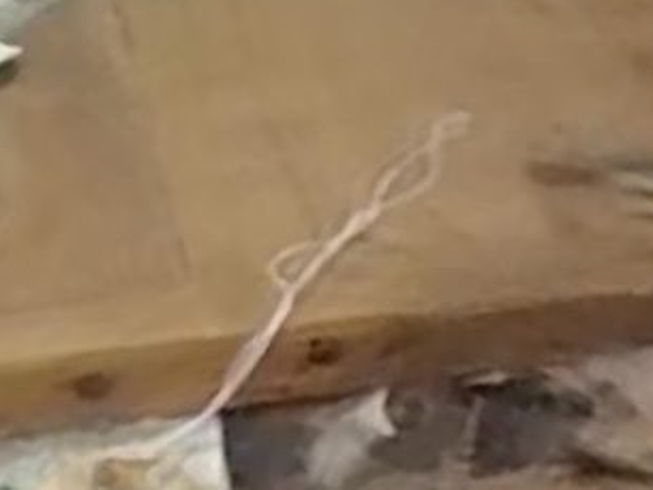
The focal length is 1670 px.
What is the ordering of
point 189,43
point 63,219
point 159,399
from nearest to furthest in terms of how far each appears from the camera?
1. point 159,399
2. point 63,219
3. point 189,43

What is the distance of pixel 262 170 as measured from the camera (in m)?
0.517

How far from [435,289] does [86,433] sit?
103 millimetres

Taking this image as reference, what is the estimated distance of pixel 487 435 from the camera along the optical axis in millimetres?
466

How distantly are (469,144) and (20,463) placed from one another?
7.09 inches

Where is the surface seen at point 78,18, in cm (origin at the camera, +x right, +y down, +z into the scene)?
(-9.3, -8.5, 61.8)

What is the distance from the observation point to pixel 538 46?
0.582 m

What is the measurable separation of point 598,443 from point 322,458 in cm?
7.6

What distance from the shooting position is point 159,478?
1.375 ft

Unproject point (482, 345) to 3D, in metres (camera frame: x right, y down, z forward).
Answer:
(0.041, 0.027, 0.456)

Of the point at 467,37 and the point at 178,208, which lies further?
the point at 467,37

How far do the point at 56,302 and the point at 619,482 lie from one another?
0.520ft

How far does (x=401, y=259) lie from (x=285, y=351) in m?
0.050

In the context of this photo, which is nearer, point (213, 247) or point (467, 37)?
point (213, 247)

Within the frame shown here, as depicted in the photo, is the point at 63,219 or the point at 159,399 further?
the point at 63,219

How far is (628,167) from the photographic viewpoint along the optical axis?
1.693 ft

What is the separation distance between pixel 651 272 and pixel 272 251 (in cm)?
10.4

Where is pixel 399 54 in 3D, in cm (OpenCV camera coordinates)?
(2.5, -6.6, 58.6)

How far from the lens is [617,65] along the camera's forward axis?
0.573m

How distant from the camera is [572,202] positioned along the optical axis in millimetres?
503

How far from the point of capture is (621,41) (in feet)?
1.927

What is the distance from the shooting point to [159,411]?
0.444 meters

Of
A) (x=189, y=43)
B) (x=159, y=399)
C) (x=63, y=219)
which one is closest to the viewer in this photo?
(x=159, y=399)
